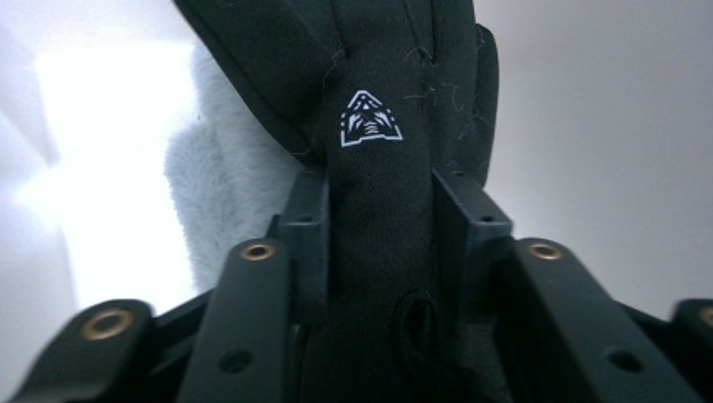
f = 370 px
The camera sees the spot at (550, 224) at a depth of 224 millimetres.
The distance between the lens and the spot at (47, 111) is 170 millimetres.
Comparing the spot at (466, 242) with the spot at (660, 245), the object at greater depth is the spot at (660, 245).
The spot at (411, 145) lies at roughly 102 millimetres from the camera.
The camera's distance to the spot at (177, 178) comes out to 174 millimetres.
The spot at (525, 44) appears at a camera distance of 261 millimetres.
